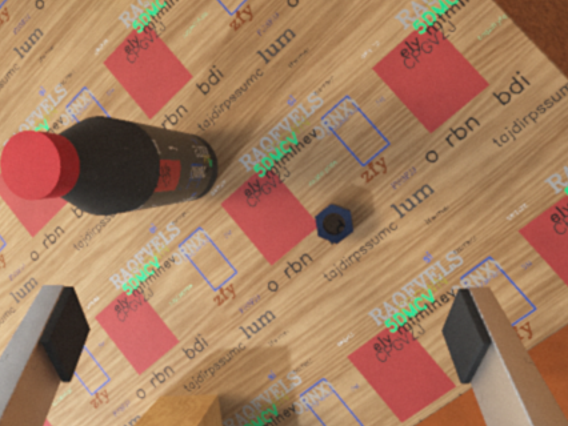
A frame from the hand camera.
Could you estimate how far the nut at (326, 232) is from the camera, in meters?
0.325
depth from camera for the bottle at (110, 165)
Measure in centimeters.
21.5
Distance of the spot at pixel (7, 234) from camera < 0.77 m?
yep
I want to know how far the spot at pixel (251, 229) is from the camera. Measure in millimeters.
349
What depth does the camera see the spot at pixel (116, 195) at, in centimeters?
22.5
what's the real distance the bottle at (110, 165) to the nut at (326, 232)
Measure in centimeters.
16.4
